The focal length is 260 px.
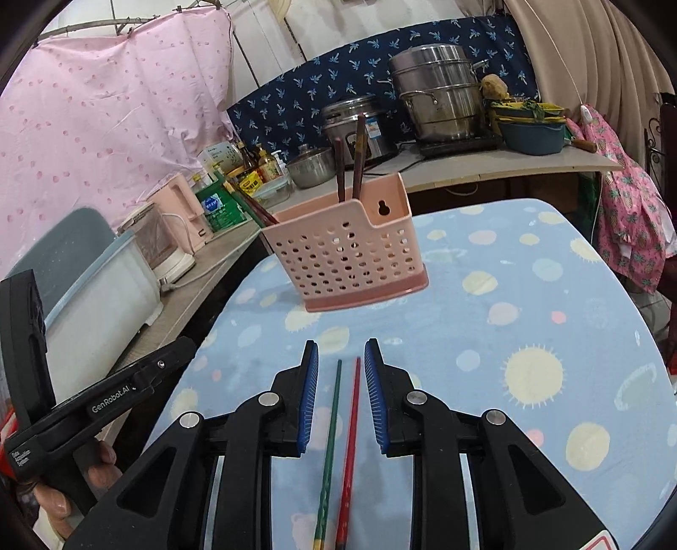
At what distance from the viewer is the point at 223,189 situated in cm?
77.4

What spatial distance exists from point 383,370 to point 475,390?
0.558 ft

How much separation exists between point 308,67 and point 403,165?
0.686 metres

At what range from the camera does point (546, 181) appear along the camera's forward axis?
547 millimetres

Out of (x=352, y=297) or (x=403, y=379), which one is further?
(x=352, y=297)

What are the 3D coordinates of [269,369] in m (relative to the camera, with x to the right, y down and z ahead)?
(-0.094, 0.114, 0.330)

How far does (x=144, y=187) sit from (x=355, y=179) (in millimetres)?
848

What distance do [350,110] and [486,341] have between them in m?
0.852

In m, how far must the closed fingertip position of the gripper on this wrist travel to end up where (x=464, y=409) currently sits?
0.150

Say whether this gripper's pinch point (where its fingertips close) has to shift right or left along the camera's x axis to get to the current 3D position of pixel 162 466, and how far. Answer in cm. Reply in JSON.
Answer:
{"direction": "left", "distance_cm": 5.1}

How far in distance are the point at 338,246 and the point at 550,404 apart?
29.1cm

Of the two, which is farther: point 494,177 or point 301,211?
point 494,177

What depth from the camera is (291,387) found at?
87 mm

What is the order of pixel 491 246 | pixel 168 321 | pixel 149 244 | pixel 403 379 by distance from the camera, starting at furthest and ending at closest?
1. pixel 149 244
2. pixel 168 321
3. pixel 491 246
4. pixel 403 379

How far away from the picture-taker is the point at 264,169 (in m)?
1.049

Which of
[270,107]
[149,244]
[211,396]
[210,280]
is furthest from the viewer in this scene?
[270,107]

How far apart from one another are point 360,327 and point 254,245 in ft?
1.640

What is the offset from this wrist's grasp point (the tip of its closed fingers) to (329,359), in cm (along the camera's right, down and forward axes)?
(-1.4, 5.5, 17.9)

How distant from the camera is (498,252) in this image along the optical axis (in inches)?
13.29

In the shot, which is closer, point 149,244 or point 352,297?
point 352,297

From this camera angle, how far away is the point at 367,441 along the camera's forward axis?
0.691 feet

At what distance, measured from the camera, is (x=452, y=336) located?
0.264 metres

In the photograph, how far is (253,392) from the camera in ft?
1.005

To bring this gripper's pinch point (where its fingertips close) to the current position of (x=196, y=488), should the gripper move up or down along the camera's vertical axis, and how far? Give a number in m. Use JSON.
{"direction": "down", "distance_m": 0.017}

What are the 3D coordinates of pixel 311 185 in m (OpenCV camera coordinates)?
(-0.106, -0.366, 0.917)

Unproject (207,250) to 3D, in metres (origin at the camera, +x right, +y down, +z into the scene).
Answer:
(-0.385, -0.099, 0.691)

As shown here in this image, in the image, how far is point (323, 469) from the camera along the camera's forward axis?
0.198m
